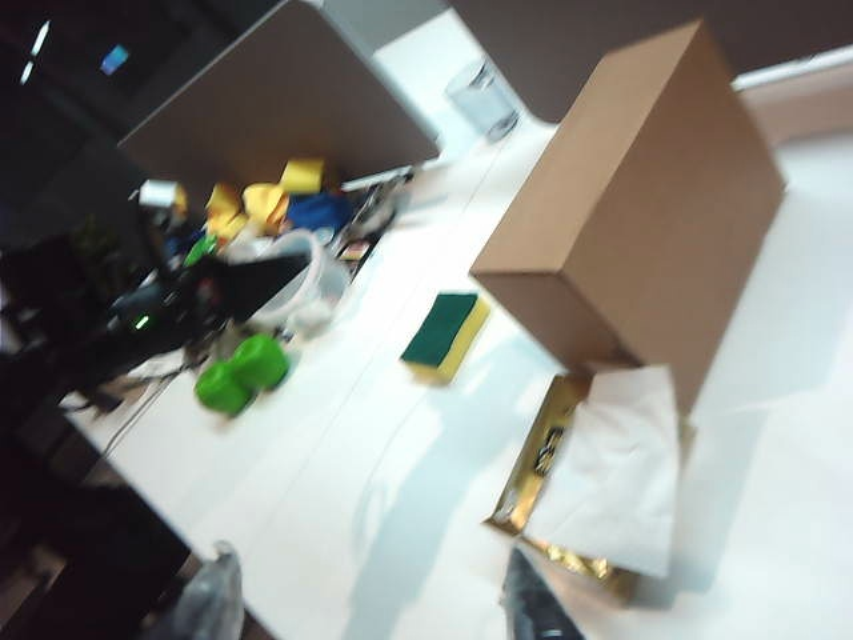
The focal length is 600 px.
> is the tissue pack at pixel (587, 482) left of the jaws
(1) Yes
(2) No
2
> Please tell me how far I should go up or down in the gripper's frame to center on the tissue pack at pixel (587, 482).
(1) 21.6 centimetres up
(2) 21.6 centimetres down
2
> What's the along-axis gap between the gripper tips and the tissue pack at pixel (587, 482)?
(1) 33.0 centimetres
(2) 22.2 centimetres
2
